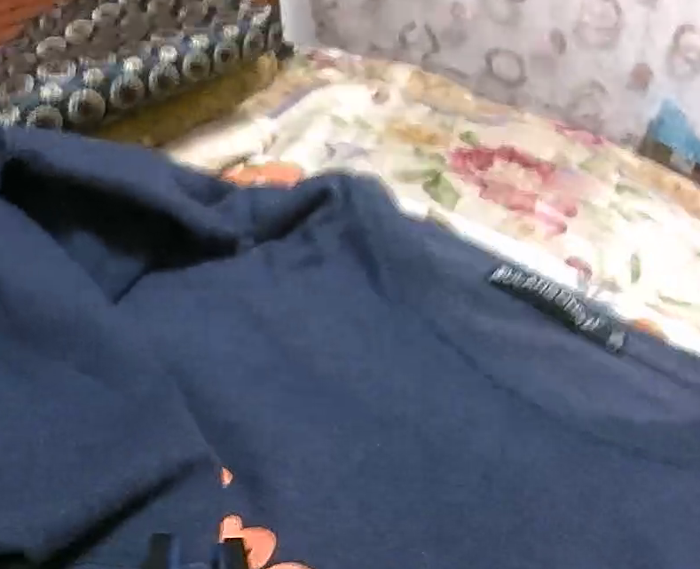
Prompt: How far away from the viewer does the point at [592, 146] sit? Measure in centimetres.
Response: About 112 centimetres.

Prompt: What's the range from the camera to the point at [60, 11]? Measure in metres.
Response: About 0.29 metres.

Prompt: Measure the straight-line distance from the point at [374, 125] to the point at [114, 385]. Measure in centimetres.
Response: About 99 centimetres.

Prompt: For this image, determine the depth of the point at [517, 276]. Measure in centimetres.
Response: About 22 centimetres.

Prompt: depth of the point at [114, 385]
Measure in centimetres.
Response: About 13 centimetres.

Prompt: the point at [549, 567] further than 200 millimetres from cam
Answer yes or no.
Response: No.

